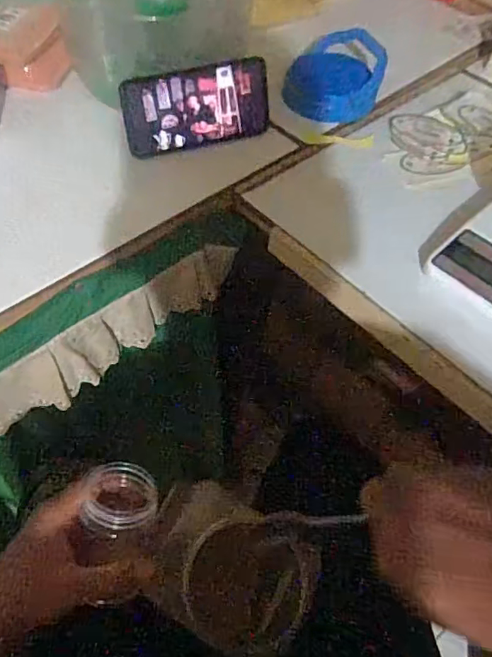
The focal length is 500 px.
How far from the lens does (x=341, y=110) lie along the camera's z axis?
2.054ft

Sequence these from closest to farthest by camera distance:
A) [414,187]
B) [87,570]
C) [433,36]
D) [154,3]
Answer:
[87,570] → [154,3] → [414,187] → [433,36]

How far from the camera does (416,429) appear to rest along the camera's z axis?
0.496 meters

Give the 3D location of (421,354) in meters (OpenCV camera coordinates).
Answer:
(0.152, 0.024, 0.463)

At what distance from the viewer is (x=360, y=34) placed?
63.5 centimetres

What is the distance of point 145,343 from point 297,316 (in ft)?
0.572

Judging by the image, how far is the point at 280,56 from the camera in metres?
0.676

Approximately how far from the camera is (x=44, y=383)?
49.1 centimetres

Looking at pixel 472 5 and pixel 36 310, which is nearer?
pixel 36 310

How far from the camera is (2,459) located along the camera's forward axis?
1.955 feet

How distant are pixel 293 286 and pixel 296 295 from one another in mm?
10

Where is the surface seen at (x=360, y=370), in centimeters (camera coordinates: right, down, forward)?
(11.8, 4.5, 54.5)

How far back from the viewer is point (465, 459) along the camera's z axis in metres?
0.455

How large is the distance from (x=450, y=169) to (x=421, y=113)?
0.098 metres

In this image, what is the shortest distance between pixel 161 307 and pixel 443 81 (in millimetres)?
467

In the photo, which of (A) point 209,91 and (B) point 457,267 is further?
(A) point 209,91

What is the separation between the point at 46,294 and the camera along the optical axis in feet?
1.487

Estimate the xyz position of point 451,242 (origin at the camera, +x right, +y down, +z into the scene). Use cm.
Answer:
(19.1, -8.0, 50.5)

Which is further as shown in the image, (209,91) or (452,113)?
(452,113)

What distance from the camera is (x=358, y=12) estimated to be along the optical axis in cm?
75.8

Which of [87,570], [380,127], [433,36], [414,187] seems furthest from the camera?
[433,36]

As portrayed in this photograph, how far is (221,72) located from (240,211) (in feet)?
0.484

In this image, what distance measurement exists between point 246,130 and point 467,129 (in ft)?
0.845
